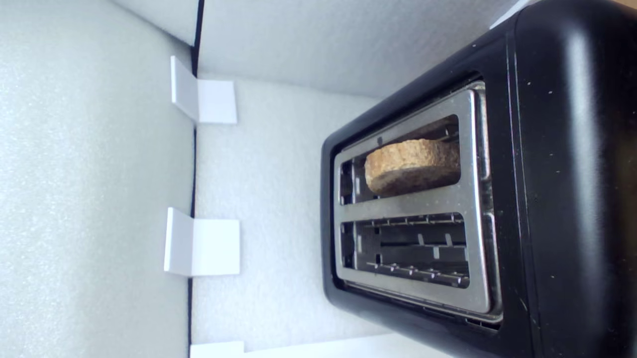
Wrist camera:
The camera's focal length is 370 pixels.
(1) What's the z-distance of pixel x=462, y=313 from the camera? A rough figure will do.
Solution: 0.24 m
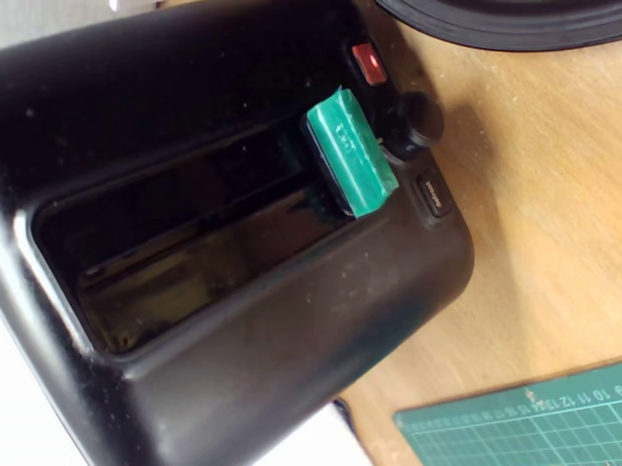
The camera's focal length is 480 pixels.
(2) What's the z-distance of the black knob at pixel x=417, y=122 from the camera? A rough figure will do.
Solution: 0.27 m
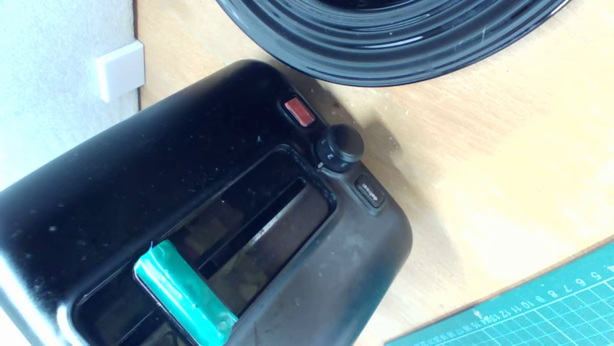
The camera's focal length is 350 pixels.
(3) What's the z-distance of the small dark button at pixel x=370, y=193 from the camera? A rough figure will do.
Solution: 0.29 m
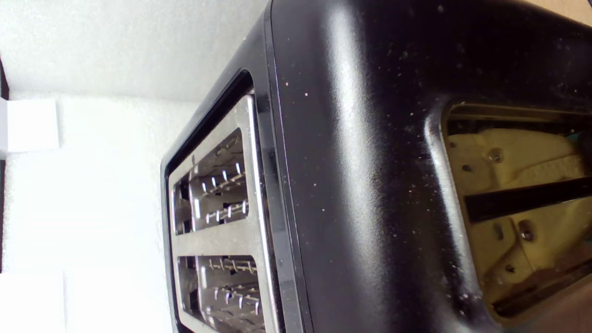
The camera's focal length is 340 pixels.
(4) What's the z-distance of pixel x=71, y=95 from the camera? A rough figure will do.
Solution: 0.47 m
